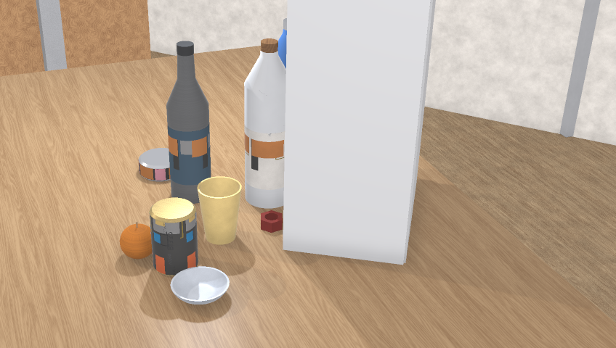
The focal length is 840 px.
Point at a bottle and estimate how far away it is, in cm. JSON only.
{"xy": [265, 128], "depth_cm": 148.0}
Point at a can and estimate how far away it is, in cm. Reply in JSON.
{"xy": [155, 164], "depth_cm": 162.2}
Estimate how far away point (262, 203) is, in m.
1.555
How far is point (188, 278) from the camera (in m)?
1.340
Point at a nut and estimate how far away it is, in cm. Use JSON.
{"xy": [271, 221], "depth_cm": 148.1}
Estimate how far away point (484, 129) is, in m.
3.768
